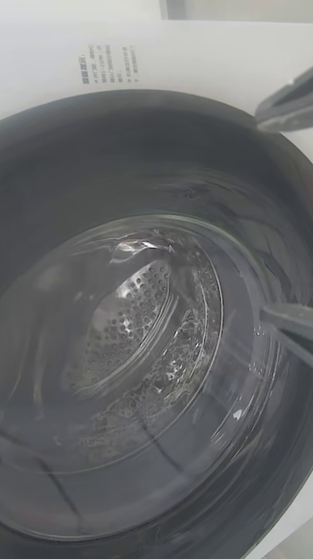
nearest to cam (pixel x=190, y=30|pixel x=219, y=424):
Pixel x=190, y=30
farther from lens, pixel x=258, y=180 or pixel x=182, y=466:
Pixel x=182, y=466
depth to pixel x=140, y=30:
11.8 inches
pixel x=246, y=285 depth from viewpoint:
17.3 inches
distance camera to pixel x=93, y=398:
17.6 inches
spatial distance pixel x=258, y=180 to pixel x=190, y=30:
5.1 inches
